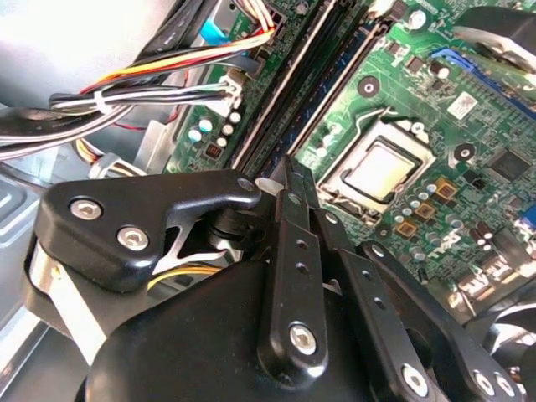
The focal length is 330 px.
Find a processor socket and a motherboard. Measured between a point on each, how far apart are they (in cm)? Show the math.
Processor socket: pixel (383, 161), depth ≈ 20.4 cm
Motherboard: pixel (410, 121), depth ≈ 19.3 cm
Gap in the image plane ≈ 2.5 cm
Depth gap = 20.4 - 19.3 = 1.1 cm
Distance = √(gap in the image plane² + depth gap²) = √(2.5² + 1.1²) = 2.7 cm
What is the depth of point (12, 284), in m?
0.18
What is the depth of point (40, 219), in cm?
7.1
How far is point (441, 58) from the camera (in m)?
0.17
